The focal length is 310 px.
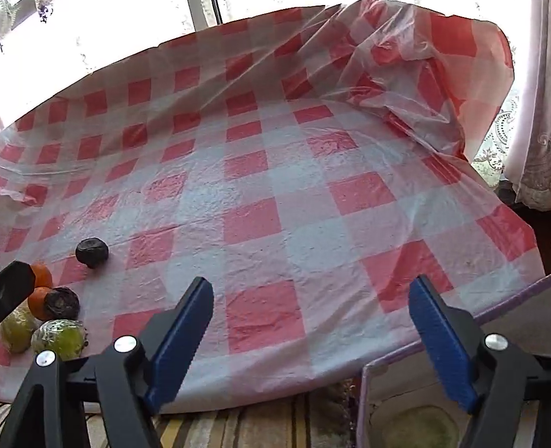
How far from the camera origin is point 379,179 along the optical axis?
0.31 m

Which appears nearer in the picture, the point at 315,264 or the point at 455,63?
the point at 315,264

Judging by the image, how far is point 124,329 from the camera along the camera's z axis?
0.786 ft

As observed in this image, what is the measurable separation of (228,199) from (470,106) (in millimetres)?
313

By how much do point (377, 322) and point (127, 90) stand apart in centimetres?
65.2

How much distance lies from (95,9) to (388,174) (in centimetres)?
76.6

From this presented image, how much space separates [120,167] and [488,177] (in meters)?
1.19

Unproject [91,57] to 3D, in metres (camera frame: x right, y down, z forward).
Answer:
(-0.476, -0.398, 0.590)

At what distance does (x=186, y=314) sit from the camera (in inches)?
3.73

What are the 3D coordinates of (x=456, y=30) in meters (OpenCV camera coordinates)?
(0.201, -0.221, 0.256)

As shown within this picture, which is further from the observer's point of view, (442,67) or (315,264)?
(442,67)

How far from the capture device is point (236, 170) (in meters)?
0.39

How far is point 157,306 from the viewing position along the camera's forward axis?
9.90 inches

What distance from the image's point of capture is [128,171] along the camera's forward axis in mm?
475

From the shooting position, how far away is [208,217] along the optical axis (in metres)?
0.33

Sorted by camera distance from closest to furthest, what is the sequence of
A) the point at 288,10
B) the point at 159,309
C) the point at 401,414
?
1. the point at 401,414
2. the point at 159,309
3. the point at 288,10

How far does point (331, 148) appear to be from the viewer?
1.229 ft
